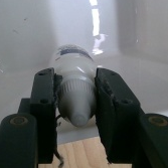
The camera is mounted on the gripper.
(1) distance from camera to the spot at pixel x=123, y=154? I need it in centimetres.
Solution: Maybe 8.3 centimetres.
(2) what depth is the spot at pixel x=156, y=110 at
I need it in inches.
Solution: About 4.6 inches.
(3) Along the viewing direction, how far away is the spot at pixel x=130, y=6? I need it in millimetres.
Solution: I'd say 219 millimetres.
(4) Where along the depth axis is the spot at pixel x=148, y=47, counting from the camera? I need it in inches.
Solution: The camera is 8.5 inches from the spot at pixel x=148, y=47.
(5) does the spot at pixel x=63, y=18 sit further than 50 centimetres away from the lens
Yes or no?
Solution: No.
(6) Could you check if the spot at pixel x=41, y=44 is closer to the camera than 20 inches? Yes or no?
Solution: Yes.
